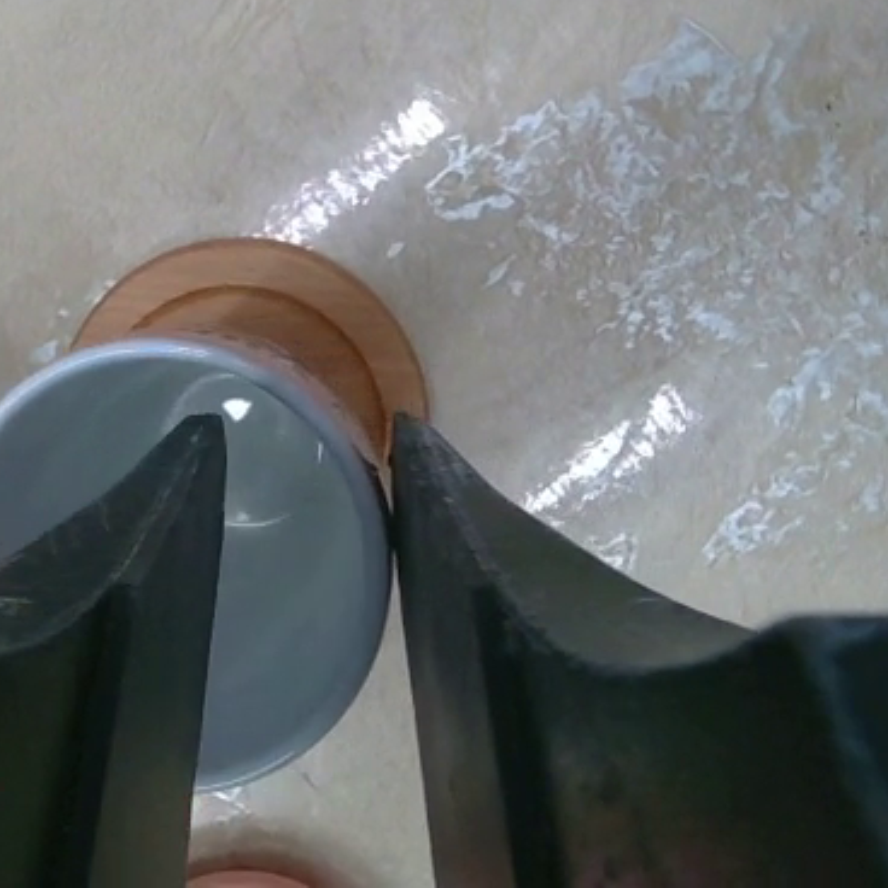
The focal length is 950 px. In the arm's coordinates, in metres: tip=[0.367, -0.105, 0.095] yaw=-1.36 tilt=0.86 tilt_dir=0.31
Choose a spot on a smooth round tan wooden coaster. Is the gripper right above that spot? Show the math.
Smooth round tan wooden coaster: pixel (276, 295)
Going straight down, the gripper lands at: (343, 393)
Offset right in the image ≈ -0.016 m
Offset up in the image ≈ 0.023 m
Image right, in the arm's axes = (cos(yaw), sin(yaw)) = (cos(-1.36), sin(-1.36)) = (0.209, -0.978)
Image up, in the arm's axes = (-sin(yaw), cos(yaw)) = (0.978, 0.209)
Move = offset right × image right + offset up × image up = -0.016 × (0.209, -0.978) + 0.023 × (0.978, 0.209) = (0.019, 0.020) m
New position = tip + move = (0.367, -0.105) + (0.019, 0.020) = (0.386, -0.085) m
Distance to move = √(0.019² + 0.020²) = 0.028 m
Lined up (within 0.02 m)? 0.028 ≥ 0.02, so no
